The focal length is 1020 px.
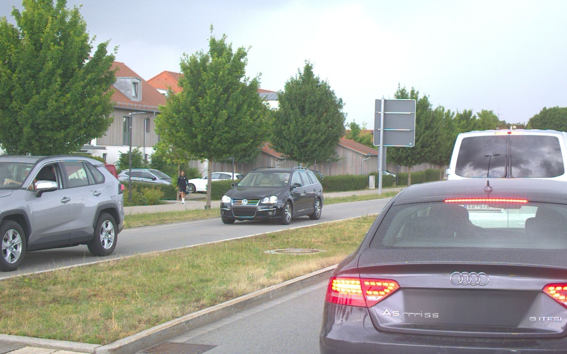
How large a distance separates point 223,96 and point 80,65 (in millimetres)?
11391

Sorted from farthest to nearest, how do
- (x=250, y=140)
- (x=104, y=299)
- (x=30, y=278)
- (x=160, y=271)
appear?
(x=250, y=140) → (x=160, y=271) → (x=30, y=278) → (x=104, y=299)

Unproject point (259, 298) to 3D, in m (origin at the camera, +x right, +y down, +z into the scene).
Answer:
(-0.25, 1.29, 10.86)

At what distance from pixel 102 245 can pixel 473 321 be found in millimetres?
12185

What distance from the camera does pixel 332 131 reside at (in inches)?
2001

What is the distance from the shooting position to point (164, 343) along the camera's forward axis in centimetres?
859

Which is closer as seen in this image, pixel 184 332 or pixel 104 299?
pixel 184 332

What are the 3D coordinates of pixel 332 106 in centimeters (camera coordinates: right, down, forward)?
(243, -351, 5085)

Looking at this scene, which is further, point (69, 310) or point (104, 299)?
point (104, 299)

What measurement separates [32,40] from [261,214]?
8.04 m

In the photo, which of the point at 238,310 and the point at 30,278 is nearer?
the point at 238,310

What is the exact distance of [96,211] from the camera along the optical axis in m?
16.1

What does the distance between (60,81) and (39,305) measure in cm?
1831

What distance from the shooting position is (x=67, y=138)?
28.2 metres

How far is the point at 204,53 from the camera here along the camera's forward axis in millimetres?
40124

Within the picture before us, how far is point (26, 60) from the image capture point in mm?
27676

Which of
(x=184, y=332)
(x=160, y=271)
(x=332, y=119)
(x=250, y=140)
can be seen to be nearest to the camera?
(x=184, y=332)

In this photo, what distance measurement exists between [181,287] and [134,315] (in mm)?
2215

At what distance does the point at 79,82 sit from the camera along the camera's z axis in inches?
1102

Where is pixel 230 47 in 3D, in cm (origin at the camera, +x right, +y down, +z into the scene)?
(-209, -514, 4053)

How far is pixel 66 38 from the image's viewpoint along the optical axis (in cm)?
2839

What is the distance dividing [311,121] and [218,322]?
1615 inches

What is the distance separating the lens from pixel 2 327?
886 centimetres
